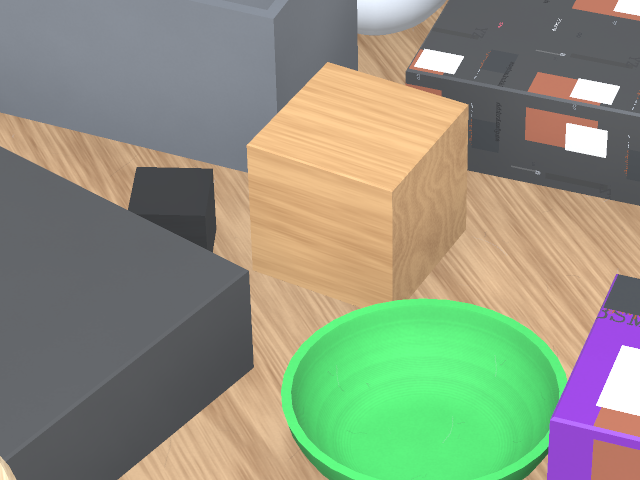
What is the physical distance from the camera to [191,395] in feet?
2.47

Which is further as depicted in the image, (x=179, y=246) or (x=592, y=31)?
(x=592, y=31)

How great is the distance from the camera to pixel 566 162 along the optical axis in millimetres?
837

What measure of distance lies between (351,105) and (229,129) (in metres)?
0.07

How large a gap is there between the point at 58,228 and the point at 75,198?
1.6 cm

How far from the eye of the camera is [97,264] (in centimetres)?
75.4

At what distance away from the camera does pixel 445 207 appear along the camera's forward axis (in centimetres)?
80.6

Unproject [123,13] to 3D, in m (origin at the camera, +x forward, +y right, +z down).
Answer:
(0.837, -0.066, -0.077)

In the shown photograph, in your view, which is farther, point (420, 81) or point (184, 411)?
point (420, 81)

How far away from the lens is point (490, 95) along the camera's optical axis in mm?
831

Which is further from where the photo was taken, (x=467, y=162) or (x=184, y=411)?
(x=467, y=162)

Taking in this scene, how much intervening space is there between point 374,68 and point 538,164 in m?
0.09

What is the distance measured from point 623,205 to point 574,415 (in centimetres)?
20.5

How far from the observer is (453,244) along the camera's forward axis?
0.82 m

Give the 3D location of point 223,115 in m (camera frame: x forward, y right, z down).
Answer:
(0.846, -0.033, -0.043)

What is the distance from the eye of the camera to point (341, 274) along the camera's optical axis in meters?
0.79

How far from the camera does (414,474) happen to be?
28.85 inches
